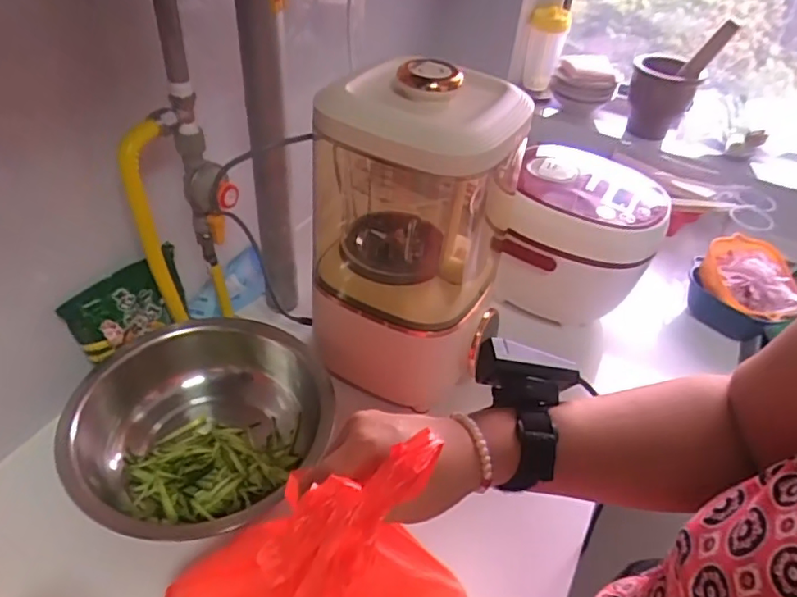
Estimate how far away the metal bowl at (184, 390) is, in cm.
65.7
